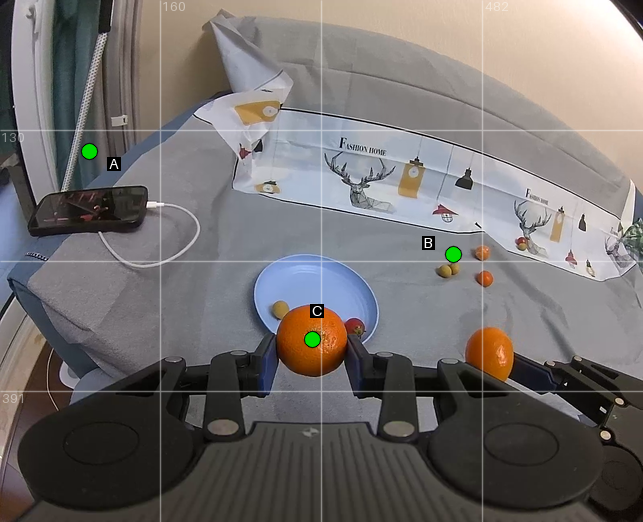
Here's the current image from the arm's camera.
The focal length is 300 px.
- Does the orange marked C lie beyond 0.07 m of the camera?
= yes
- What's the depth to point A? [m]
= 0.639
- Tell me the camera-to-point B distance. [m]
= 0.656
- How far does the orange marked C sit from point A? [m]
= 0.911
